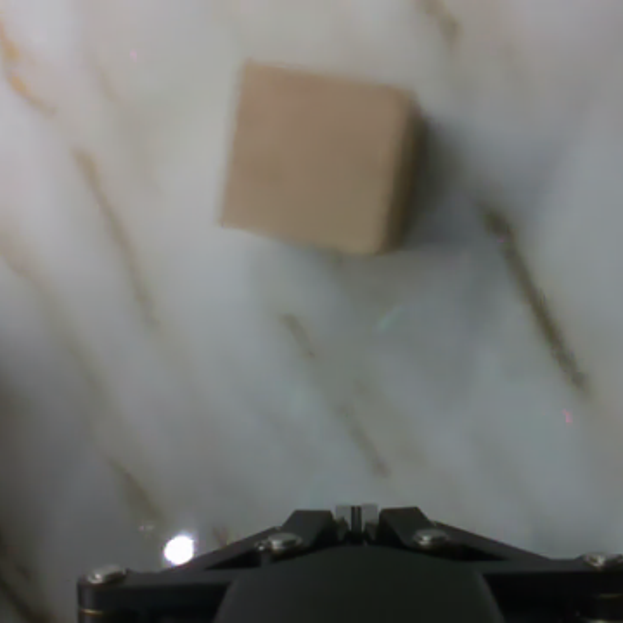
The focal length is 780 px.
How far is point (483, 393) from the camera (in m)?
0.327
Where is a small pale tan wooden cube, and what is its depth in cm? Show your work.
Position in the image: (317, 192)
Edges: (307, 242), (335, 78)
Span in the image = √((335 − 307)² + (242 − 78)²) = 166 px
Actual span ≈ 5.6 cm
Distance = focal length × actual span / span in the image = 780 × 5.6 / 166 = 26.3 cm
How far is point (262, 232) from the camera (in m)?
0.273
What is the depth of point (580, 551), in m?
0.328
